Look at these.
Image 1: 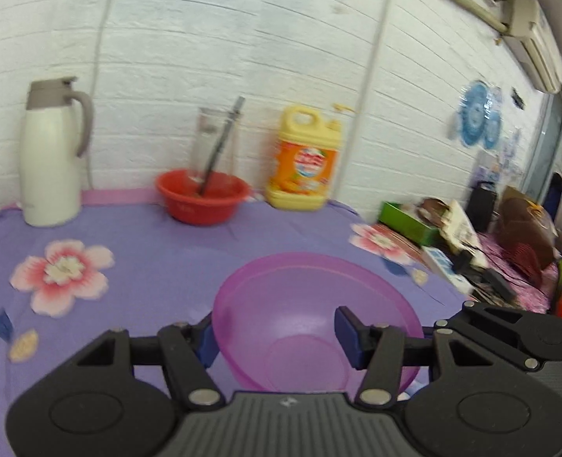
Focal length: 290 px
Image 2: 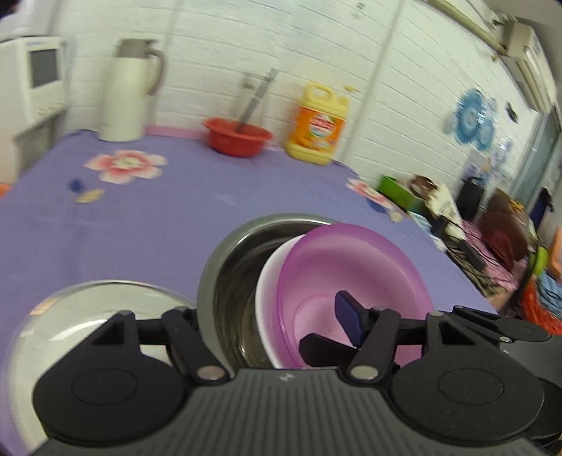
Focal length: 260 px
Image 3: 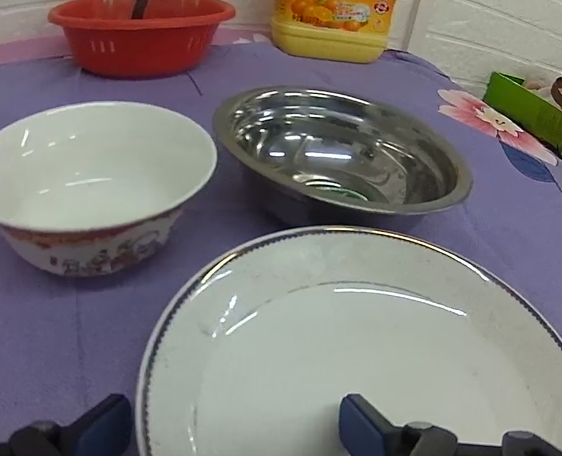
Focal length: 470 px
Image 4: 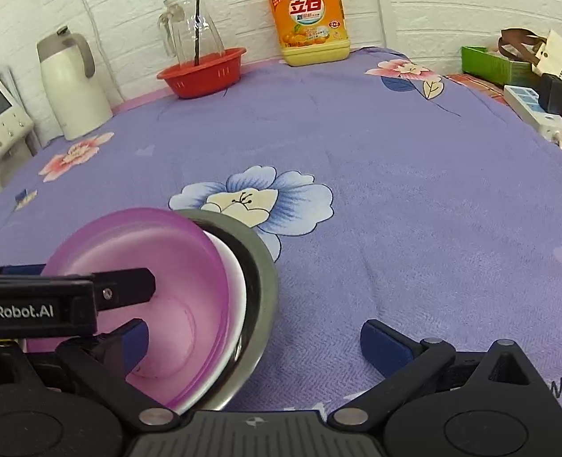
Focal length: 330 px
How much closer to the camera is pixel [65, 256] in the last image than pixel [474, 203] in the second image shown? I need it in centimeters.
110.0cm
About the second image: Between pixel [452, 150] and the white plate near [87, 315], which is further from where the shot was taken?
pixel [452, 150]
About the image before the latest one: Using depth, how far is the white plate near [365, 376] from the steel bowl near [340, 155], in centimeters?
15.3cm
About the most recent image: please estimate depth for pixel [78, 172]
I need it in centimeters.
42.4cm
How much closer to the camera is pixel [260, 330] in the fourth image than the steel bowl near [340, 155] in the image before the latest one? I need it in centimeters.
17.0cm
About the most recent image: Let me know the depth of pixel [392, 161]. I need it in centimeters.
26.9cm
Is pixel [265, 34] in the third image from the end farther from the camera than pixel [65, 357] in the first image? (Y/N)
Y
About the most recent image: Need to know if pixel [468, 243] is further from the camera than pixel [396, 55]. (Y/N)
N
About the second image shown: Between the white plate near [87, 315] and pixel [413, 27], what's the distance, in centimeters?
114.9cm
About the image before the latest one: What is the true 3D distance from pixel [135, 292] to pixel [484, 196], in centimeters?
25.6cm
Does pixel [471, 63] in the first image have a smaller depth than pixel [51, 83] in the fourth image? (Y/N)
N
